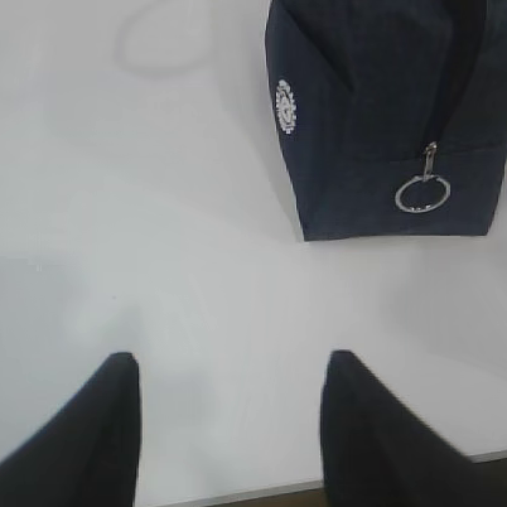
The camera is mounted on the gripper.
* **horizontal and vertical TCP correction for the small white logo:** 3.9 cm right, then 0.7 cm up.
* **shift to point the gripper at the bag located at (x=410, y=57):** 8.7 cm right, then 4.7 cm up.
* **the bag located at (x=410, y=57) offset from the gripper tips along pointing direction:** 20.8 cm.
* **the small white logo forward distance from tips along the gripper's pointing direction:** 30.4 cm.
